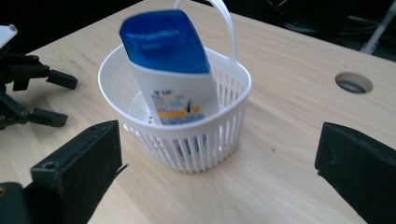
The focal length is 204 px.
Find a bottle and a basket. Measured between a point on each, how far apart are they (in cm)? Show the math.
Bottle: pixel (172, 76), depth ≈ 13.3 cm
Basket: pixel (187, 140), depth ≈ 17.7 cm
Difference across the image ≈ 4.9 cm
Depth difference = 17.7 - 13.3 = 4.4 cm
Distance = sqrt(difference across the image^2 + depth difference^2) = sqrt(4.9^2 + 4.4^2) = 6.6 cm
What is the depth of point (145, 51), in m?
0.120
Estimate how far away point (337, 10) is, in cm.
116.3
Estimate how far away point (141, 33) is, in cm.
11.7
